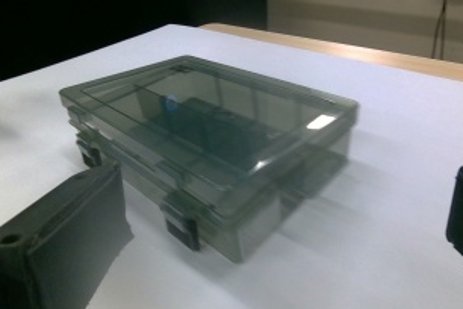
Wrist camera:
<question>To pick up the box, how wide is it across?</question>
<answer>207 mm</answer>
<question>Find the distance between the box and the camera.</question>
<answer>252 mm</answer>
